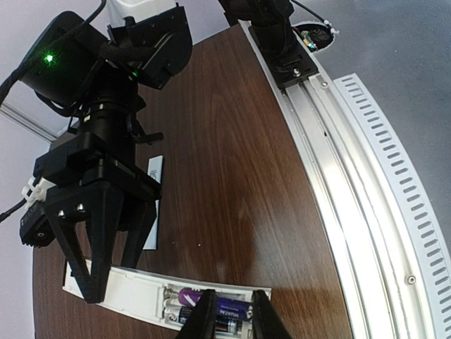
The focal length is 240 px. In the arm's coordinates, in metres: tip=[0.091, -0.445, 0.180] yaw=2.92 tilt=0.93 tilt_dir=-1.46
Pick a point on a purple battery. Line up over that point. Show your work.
Purple battery: at (238, 310)
Spot straight below the gripper: (250, 297)
Gap right in the image: about -0.006 m
Gap up in the image: about -0.007 m
Image right, in the arm's axes = (cos(yaw), sin(yaw)) = (cos(2.92), sin(2.92)) = (-0.976, 0.220)
Image up, in the arm's axes = (-sin(yaw), cos(yaw)) = (-0.220, -0.976)
Move = gap right * image right + gap up * image up = -0.006 * (-0.976, 0.220) + (-0.007) * (-0.220, -0.976) = (0.007, 0.006) m
Goal = tip + move = (0.091, -0.445) + (0.007, 0.006) = (0.098, -0.439) m
Length of the move = sqrt(0.007^2 + 0.006^2) = 0.009 m
Lined up already (within 0.02 m)? 0.009 < 0.02, so yes
